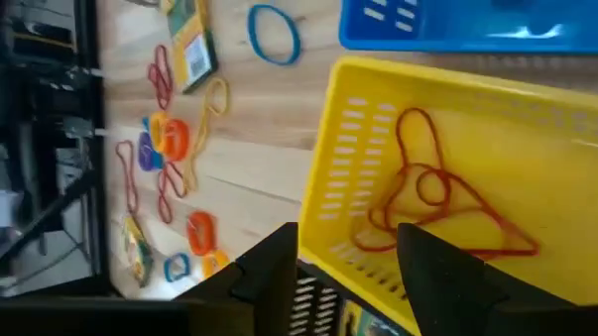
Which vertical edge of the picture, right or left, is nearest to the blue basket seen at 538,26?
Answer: Right.
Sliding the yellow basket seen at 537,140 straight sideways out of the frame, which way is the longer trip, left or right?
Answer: Left.
